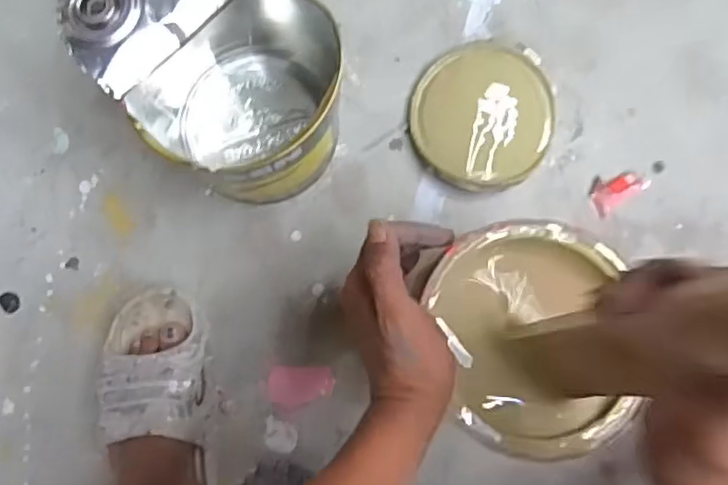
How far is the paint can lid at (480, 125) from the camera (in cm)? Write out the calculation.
Endpoints: (480, 40), (480, 192)
Actual size ≈ 16.0 cm
Size in pixels = 192 − 40 = 152 px
Focal length ≈ 630 px
Distance from the camera = focal length × actual size / size in pixels = 630 × 16.0 / 152 = 66.3 cm
